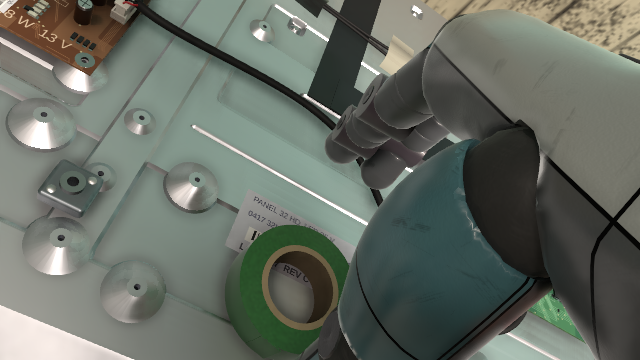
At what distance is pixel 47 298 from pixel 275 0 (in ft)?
0.78

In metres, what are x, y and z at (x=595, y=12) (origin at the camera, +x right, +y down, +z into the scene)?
(0.262, -0.159, 0.474)

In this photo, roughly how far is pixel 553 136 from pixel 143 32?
9.72 inches

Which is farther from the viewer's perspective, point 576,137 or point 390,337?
point 390,337

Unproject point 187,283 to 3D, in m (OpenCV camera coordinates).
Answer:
(-0.061, 0.048, 0.230)

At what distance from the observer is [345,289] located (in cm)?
12.1

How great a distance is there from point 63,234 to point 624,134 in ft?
0.66

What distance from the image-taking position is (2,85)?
0.741 feet

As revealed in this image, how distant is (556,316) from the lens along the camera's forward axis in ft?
1.10

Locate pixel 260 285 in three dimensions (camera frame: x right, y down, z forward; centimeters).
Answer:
(-2.7, 4.8, 22.5)

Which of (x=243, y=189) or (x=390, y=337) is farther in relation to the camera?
(x=243, y=189)

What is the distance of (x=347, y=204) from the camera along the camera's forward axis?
297 mm

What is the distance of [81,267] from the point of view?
0.685 feet

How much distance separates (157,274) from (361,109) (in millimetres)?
116

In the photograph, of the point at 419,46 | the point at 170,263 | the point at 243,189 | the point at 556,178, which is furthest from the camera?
the point at 419,46

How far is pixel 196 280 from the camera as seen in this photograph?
0.23 metres

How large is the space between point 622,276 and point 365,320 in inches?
2.24

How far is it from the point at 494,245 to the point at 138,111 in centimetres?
20.3

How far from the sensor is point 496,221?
9.2cm

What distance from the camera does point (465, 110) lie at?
4.72 inches

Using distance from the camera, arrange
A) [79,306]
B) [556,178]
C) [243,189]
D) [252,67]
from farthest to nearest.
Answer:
1. [252,67]
2. [243,189]
3. [79,306]
4. [556,178]

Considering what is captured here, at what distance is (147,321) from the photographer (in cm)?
21.3

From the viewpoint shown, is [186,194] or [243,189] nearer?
[186,194]
